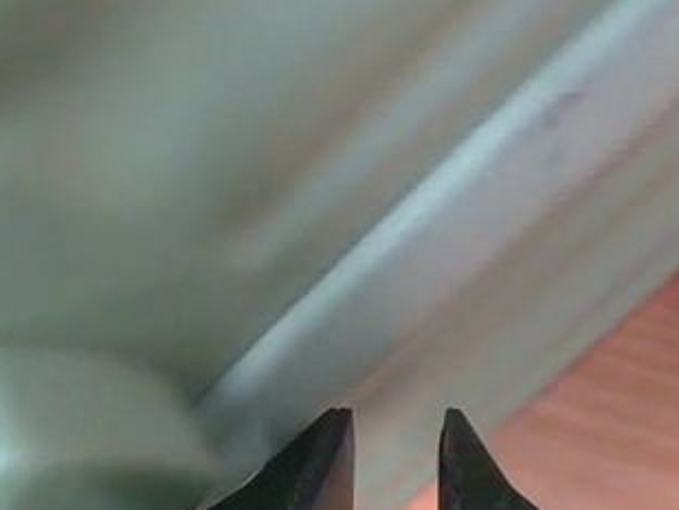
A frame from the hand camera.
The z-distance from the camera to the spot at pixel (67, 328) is 12 centimeters.
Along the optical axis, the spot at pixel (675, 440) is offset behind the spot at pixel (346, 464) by 8 centimeters.
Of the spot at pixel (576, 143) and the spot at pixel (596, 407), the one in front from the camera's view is the spot at pixel (576, 143).
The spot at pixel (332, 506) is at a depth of 12 centimeters.
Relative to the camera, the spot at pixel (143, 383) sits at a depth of 13 centimeters.
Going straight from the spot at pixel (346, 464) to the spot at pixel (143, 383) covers 3 centimeters.
